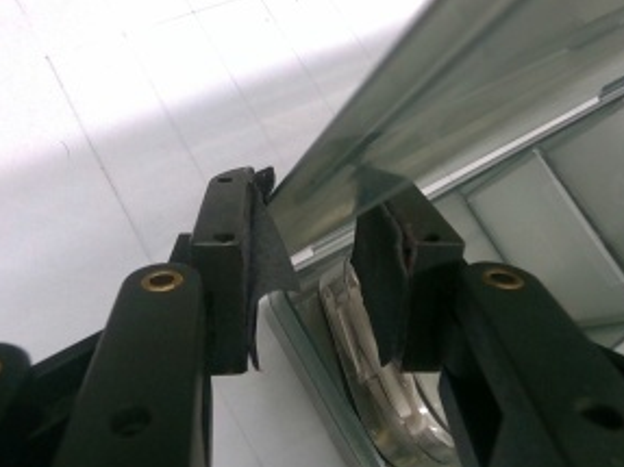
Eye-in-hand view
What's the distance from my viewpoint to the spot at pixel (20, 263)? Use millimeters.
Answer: 148 millimeters
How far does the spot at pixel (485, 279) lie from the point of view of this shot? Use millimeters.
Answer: 79 millimeters
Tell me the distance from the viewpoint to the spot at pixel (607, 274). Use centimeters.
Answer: 15.4 centimeters
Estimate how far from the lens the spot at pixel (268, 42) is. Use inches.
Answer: 7.9 inches
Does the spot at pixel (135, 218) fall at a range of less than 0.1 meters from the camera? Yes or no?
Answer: No
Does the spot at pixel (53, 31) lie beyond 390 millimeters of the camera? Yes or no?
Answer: No
